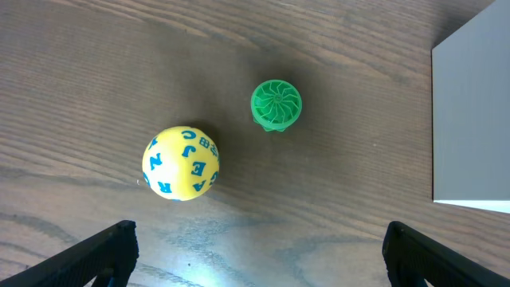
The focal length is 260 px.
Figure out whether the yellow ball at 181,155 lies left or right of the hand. left
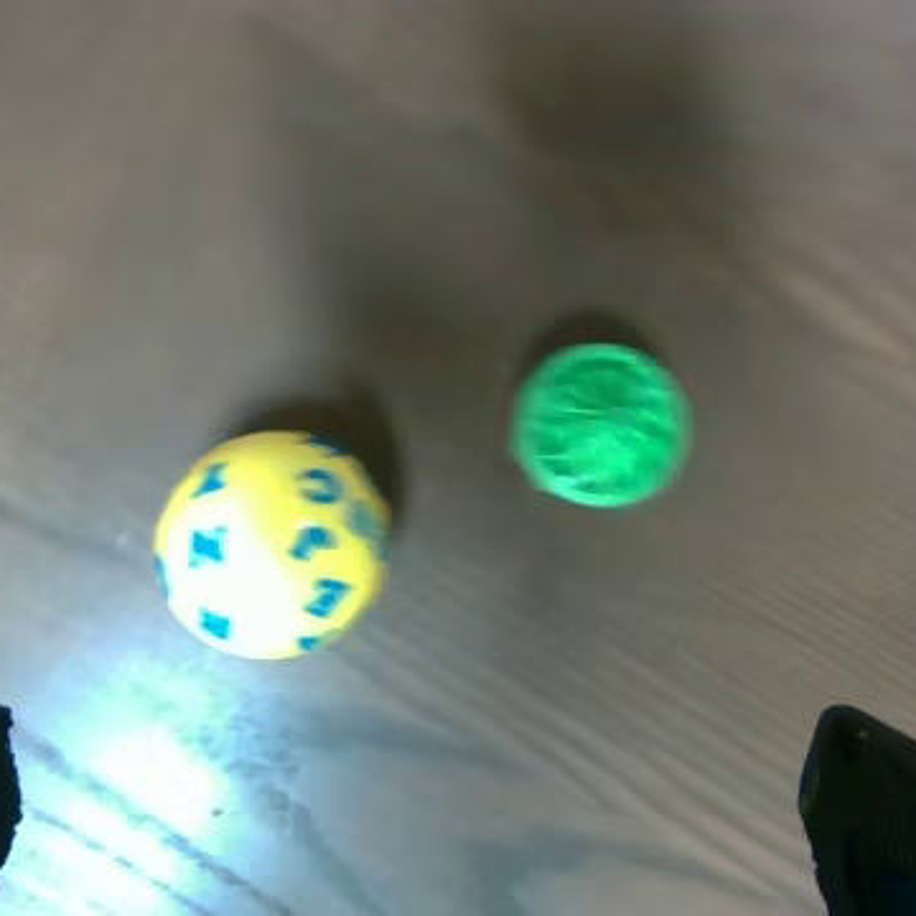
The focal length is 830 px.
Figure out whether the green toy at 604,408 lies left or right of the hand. right
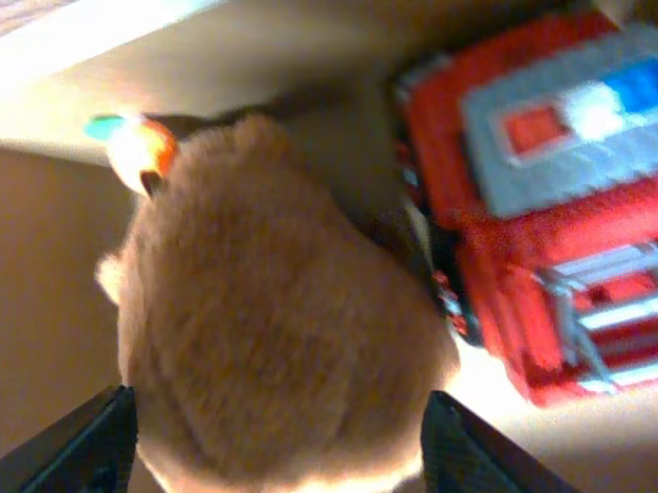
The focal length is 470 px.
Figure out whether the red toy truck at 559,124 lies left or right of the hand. right
